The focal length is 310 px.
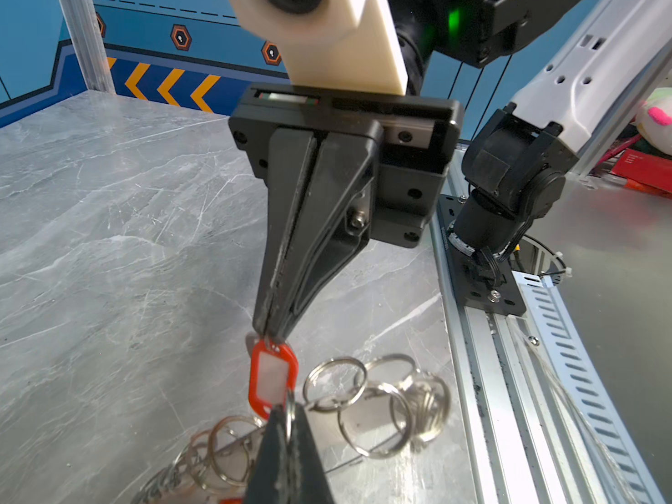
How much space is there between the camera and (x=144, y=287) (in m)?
0.281

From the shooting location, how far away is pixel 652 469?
10.96 inches

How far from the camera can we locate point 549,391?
0.306m

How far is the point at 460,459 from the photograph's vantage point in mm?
246

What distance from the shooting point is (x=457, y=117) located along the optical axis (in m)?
0.126

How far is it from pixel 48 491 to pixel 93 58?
0.762 metres

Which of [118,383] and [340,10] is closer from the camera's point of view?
[340,10]

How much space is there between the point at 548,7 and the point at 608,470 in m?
0.301

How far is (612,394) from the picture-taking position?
1.045ft

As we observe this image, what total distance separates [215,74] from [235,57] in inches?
2.29

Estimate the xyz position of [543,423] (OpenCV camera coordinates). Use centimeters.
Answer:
(16.4, 13.0, 28.3)

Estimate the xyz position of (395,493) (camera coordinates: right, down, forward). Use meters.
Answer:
(0.037, 0.153, 0.219)

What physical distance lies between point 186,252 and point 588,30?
1.372 feet

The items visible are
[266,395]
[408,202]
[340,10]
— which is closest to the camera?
[340,10]

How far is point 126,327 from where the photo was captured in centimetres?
24.9

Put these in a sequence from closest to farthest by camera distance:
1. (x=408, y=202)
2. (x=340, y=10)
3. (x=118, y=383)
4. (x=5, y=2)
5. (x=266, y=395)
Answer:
(x=340, y=10), (x=266, y=395), (x=408, y=202), (x=118, y=383), (x=5, y=2)

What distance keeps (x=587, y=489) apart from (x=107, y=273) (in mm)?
435

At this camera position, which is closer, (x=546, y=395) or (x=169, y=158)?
(x=546, y=395)

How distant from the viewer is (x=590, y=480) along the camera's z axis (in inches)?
10.26

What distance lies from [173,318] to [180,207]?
0.538ft

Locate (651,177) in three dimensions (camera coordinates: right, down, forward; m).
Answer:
(0.533, -0.122, 0.623)

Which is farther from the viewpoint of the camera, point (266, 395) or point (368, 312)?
point (368, 312)

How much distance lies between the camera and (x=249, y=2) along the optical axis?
0.081 m
